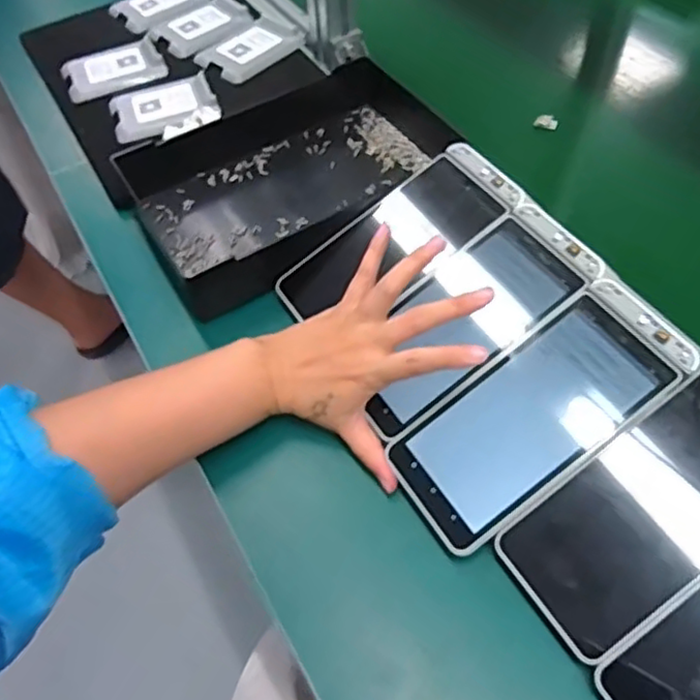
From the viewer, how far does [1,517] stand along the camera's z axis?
33.1cm

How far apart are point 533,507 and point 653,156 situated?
3.751 feet

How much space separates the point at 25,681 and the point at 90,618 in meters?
0.131

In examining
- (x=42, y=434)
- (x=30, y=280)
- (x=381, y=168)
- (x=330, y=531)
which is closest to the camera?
(x=42, y=434)

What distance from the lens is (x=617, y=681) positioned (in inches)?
13.78

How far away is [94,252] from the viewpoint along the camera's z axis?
1.885 feet

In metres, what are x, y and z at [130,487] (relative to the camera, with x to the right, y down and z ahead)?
(-0.132, 0.082, 0.407)

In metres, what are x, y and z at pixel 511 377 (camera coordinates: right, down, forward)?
(0.102, 0.017, 0.422)

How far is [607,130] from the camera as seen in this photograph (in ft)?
4.328

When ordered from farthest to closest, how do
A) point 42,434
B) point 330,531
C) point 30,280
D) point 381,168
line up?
point 30,280, point 381,168, point 330,531, point 42,434

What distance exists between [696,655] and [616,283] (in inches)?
8.24

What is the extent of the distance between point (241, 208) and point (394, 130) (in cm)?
16.7

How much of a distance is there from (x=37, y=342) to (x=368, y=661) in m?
1.063

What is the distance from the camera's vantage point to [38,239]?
153.9 centimetres

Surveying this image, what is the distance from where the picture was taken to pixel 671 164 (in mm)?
1289

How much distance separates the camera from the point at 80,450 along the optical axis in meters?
0.374

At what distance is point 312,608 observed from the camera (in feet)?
1.275

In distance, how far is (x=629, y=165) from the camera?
4.353 ft

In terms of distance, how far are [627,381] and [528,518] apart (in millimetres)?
100

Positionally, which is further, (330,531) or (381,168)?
(381,168)

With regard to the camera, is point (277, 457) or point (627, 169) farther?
point (627, 169)

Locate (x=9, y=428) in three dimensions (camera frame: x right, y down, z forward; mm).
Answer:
(-181, 41, 358)

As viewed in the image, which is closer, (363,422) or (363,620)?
(363,620)
